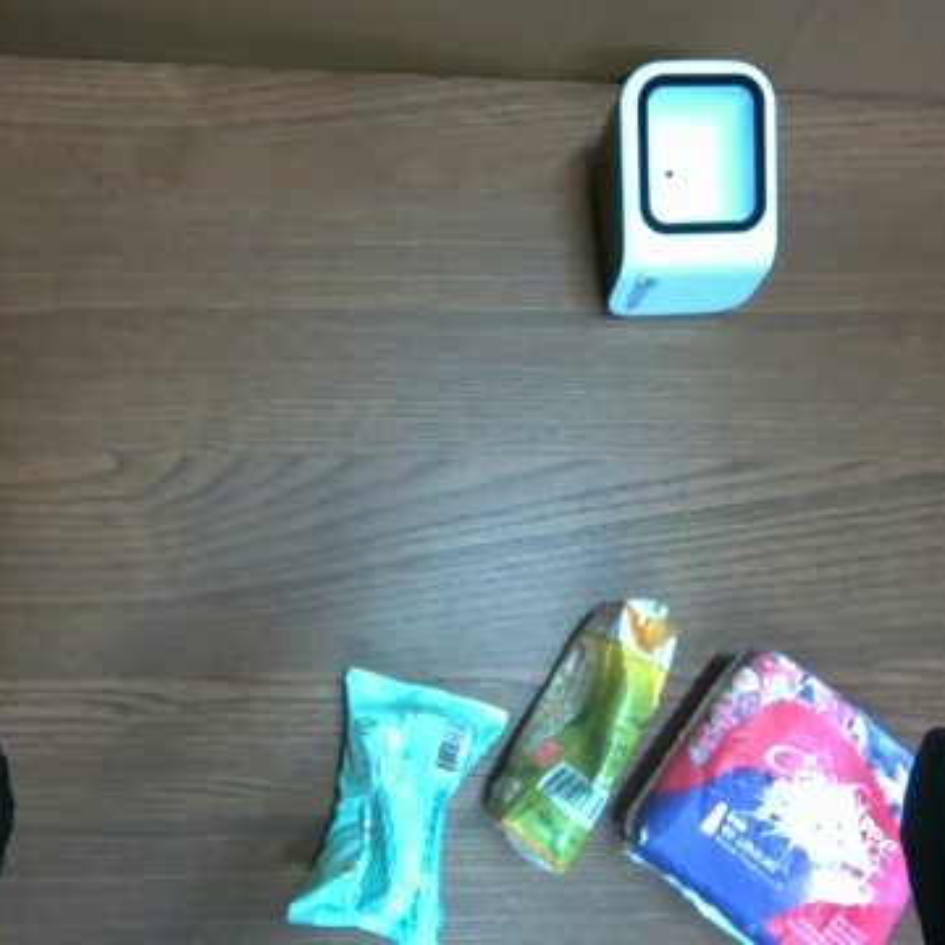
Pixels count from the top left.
Reading the image from left to right, which do you come to first, the green packet located at (591, 710) or the teal packet located at (423, 733)? Answer in JSON.
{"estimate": "the teal packet"}
Seen from the camera, does reaching the green packet located at (591, 710) from its right put the hand between the teal packet located at (423, 733) and the green packet located at (591, 710)? Answer in JSON.
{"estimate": "no"}
